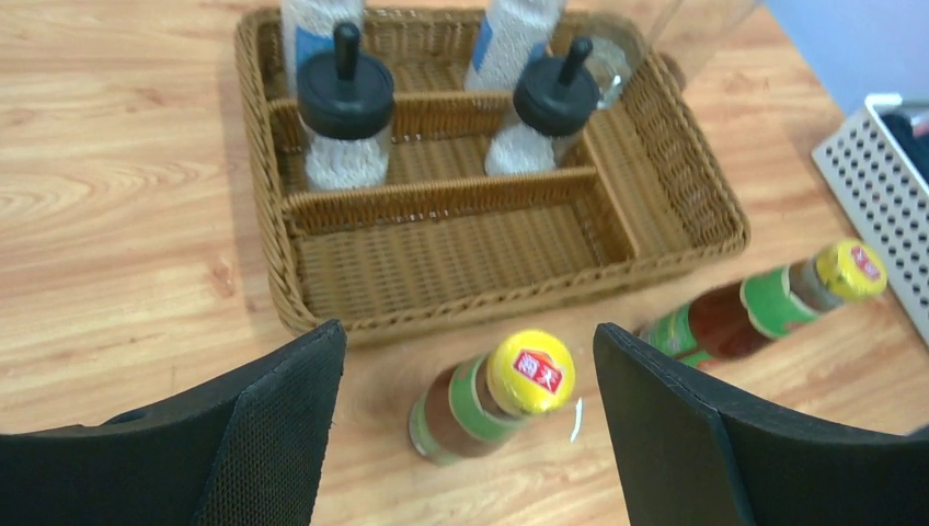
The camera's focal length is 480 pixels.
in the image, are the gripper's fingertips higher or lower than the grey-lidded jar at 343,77 Lower
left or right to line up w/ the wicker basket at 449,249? Left
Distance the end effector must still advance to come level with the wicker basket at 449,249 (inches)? 7.2 inches
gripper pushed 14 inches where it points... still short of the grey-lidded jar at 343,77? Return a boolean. False
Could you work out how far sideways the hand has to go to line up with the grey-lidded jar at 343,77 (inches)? 3.3 inches left
